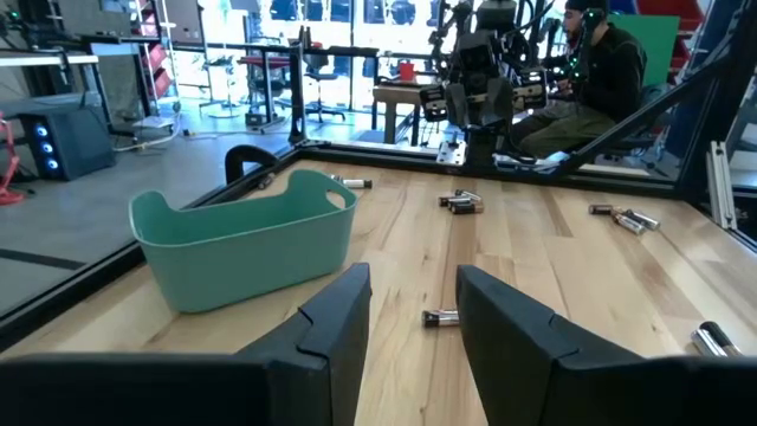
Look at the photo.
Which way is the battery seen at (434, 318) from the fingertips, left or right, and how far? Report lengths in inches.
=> 1.4 in right
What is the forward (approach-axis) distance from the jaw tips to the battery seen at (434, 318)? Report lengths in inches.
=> Approximately 7.5 in
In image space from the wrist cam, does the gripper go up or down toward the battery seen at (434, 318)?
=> Down
